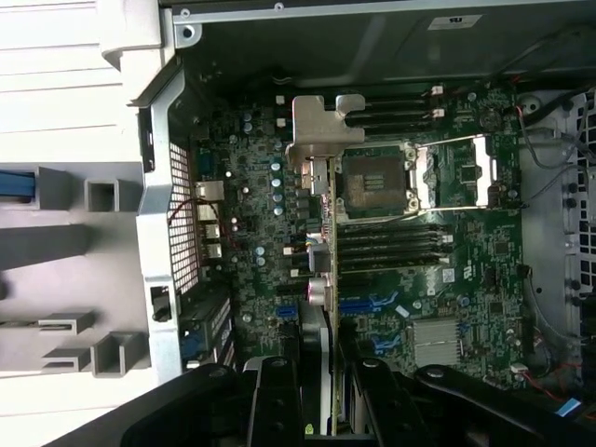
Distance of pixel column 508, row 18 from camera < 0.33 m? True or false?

True

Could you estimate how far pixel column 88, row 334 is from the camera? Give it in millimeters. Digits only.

363

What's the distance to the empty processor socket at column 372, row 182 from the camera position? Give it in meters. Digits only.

0.345

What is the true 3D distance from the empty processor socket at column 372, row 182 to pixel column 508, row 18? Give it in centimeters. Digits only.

15.9

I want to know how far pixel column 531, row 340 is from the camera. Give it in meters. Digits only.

0.358

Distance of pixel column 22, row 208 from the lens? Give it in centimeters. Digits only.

32.2

